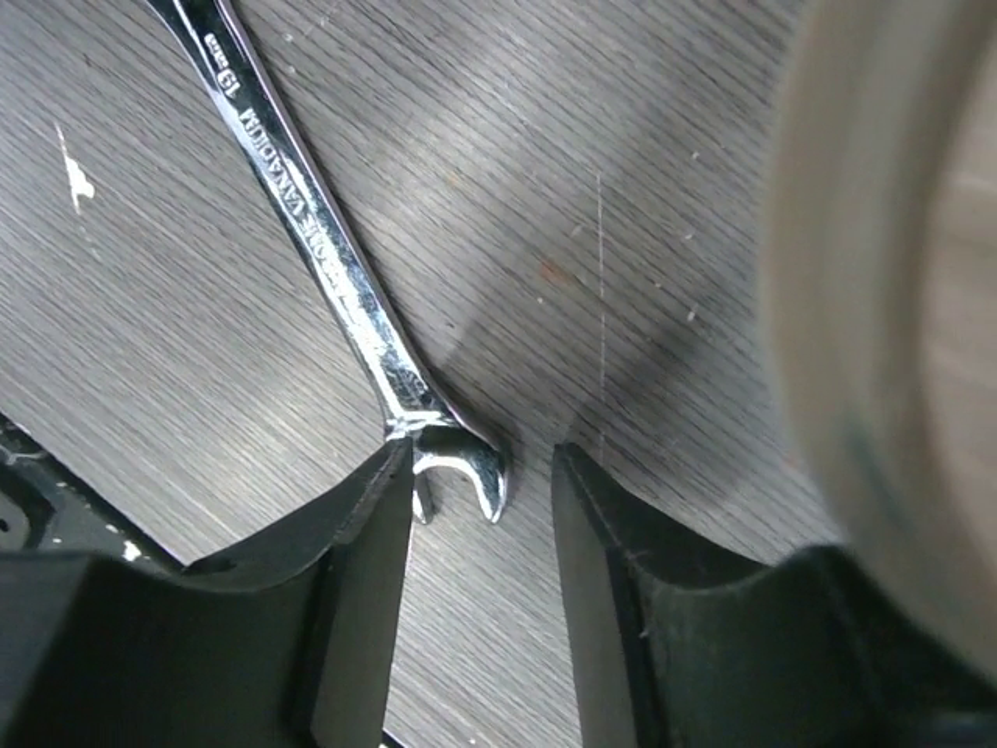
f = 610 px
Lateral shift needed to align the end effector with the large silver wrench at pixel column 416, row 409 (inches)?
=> Left by 0.7 inches.
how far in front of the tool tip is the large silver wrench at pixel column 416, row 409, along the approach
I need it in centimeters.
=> 1.3 centimeters.
